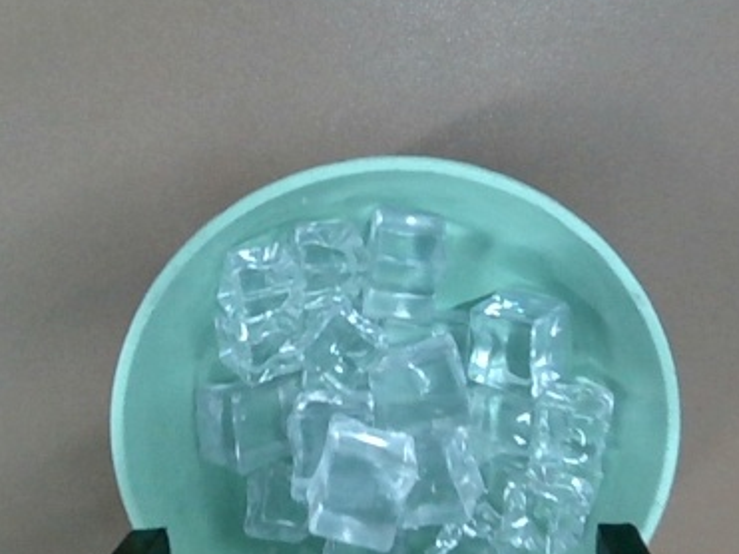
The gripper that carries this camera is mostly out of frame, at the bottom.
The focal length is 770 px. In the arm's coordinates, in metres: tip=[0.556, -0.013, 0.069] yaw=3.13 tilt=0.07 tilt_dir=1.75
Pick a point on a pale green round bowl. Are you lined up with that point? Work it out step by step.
Pale green round bowl: pixel (174, 381)
Where the gripper would land: (391, 447)
Error right in the picture ≈ -0.054 m
Error up in the picture ≈ 0.023 m
Picture right, in the arm's axes = (cos(yaw), sin(yaw)) = (cos(3.13), sin(3.13)) = (-1.000, 0.012)
Picture up, in the arm's axes = (-sin(yaw), cos(yaw)) = (-0.012, -1.000)
Move = error right × picture right + error up × picture up = -0.054 × (-1.000, 0.012) + 0.023 × (-0.012, -1.000) = (0.054, -0.024) m
Goal = tip + move = (0.556, -0.013) + (0.054, -0.024) = (0.610, -0.037) m
Length of the move = √(0.054² + (-0.024)²) = 0.059 m
Lined up (within 0.02 m)? 0.059 ≥ 0.02, so no
